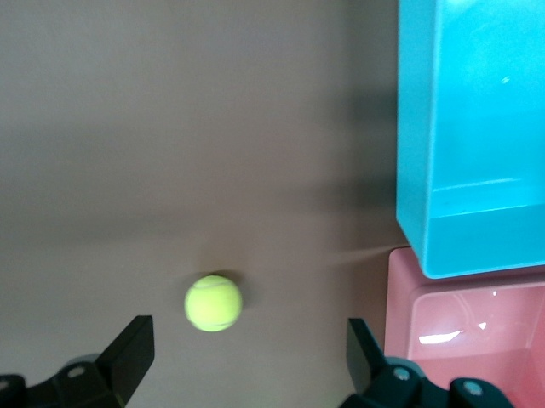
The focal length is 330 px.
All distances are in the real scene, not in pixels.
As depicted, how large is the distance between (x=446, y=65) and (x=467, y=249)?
0.194 m

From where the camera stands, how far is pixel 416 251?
33.5 cm

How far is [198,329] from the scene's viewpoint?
473 millimetres

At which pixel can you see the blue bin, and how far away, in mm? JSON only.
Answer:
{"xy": [477, 128], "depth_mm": 363}

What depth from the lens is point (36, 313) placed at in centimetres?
45.2

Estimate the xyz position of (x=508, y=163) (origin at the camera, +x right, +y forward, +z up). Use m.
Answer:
(0.273, 0.380, 0.049)

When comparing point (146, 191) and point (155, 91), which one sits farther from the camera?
point (146, 191)

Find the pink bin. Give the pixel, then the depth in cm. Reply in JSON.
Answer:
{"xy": [460, 340], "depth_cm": 49.5}

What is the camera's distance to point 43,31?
12.36 inches

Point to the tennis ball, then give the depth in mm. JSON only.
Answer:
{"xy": [213, 303], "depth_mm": 399}

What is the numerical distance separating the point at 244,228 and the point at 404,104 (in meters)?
0.226

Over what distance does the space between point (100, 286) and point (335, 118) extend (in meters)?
0.369

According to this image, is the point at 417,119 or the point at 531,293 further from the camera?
the point at 531,293

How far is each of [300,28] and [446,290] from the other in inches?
11.78

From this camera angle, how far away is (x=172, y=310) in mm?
458

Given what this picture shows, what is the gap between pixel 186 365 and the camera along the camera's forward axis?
0.501 metres

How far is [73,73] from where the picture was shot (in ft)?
1.082

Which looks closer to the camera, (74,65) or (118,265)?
(74,65)

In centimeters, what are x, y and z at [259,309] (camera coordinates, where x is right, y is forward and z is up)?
(-2.1, 46.1, -14.6)

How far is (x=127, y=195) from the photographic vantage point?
38.6 cm
